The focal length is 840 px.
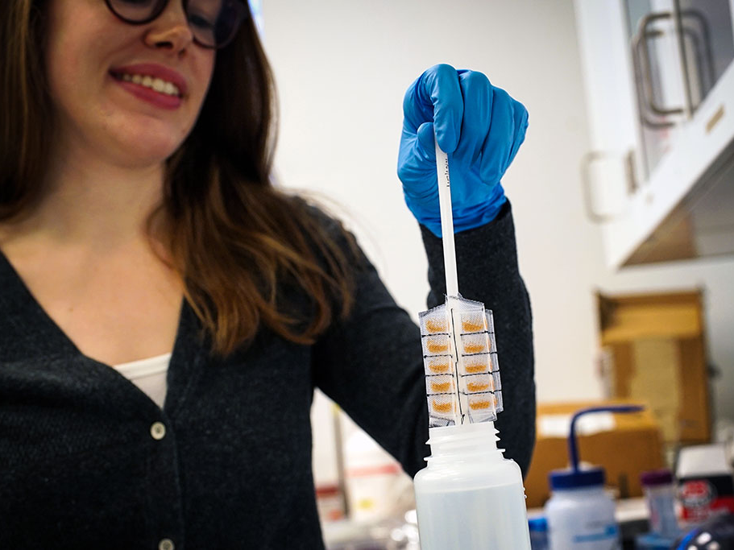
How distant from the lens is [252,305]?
0.97 m

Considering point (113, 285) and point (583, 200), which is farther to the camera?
point (583, 200)

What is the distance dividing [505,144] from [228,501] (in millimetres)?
521

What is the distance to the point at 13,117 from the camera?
3.36 ft

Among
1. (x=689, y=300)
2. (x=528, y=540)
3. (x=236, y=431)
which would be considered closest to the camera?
(x=528, y=540)

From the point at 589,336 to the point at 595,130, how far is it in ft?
3.02

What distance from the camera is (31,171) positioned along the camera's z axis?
1032mm

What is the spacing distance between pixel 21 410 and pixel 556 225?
2256 mm

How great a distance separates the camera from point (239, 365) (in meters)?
0.96

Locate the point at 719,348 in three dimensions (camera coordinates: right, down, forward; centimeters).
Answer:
(125, 26, 296)

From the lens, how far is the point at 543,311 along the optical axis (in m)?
2.94

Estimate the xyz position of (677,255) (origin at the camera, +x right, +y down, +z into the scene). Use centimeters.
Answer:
(75, -5, 202)

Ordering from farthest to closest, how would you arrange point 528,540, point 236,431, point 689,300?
point 689,300
point 236,431
point 528,540

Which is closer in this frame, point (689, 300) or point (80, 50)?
point (80, 50)

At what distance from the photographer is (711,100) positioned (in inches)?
43.5

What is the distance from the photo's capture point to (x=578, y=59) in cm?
187

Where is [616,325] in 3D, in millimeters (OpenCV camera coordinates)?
(790, 161, 2652)

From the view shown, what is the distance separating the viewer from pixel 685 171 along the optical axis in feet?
4.29

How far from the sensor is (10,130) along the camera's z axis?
1027 mm

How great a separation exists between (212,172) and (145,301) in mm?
214

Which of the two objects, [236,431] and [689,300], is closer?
[236,431]

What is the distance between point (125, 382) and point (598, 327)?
2.18m

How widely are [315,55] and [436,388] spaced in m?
1.21
